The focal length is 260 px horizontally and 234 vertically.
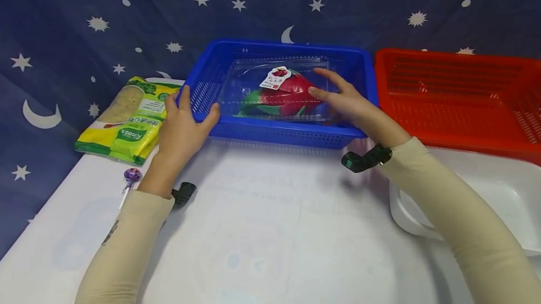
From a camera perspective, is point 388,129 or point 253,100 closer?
point 388,129

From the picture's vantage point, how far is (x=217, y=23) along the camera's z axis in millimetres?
551

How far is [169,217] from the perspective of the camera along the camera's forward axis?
43.9 centimetres

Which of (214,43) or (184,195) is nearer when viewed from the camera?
(184,195)

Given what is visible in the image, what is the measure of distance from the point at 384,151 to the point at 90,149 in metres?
0.52

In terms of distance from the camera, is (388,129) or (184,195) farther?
(184,195)

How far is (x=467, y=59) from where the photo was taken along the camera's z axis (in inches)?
21.30

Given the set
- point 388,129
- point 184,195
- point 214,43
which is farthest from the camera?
point 214,43

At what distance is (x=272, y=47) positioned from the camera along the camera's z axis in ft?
1.89

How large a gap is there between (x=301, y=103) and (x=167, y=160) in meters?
0.26

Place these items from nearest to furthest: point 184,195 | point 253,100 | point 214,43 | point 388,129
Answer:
point 388,129 → point 184,195 → point 253,100 → point 214,43

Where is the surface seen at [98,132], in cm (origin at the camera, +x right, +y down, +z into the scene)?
(-32.7, -4.1, 50.5)

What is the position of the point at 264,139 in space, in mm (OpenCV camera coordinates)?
(-12, -28, 533)

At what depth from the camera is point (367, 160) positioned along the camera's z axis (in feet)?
1.23

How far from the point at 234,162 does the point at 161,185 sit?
0.15 m

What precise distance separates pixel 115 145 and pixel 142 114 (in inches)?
3.31

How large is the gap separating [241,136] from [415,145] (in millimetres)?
321

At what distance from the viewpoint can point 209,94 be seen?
1.774 ft

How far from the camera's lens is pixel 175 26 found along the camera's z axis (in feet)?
1.80

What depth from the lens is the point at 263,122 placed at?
51.1 centimetres

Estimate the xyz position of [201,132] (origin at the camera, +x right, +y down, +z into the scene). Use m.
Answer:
(-0.107, -0.034, 0.408)

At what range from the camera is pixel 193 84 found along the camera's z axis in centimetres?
48.6

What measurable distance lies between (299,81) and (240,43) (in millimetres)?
189
